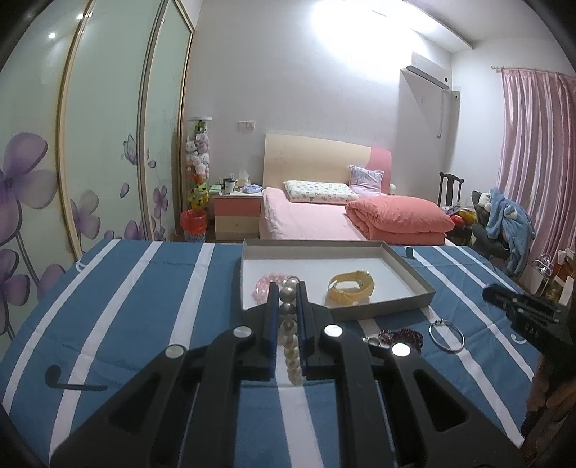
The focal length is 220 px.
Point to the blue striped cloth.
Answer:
(144, 306)

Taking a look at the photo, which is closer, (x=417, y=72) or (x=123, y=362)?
(x=123, y=362)

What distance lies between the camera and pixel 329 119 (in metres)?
2.117

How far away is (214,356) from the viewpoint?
0.060 meters

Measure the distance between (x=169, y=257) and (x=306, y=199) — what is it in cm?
158.8

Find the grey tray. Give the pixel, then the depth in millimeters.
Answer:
(414, 274), 382 millimeters

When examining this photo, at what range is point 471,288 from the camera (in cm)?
37.7

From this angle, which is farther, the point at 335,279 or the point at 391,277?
the point at 391,277

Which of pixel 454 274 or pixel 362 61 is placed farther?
pixel 362 61

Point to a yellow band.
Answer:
(351, 292)

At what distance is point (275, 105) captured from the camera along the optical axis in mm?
1983

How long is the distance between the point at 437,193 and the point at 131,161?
11.742 ft

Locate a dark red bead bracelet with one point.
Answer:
(403,337)

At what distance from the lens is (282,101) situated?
1974 millimetres

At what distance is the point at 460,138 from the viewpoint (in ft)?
7.169

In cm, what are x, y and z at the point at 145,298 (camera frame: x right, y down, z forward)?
(-22.6, 10.2, 29.0)

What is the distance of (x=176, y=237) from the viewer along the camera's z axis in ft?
6.636

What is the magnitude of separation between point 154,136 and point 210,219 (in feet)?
3.293

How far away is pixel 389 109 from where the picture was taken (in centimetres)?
214.5

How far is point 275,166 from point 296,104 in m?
0.710

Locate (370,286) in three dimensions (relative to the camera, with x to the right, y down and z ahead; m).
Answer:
(0.137, 0.084, 0.338)

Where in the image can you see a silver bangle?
(446,335)

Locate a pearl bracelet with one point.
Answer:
(290, 338)
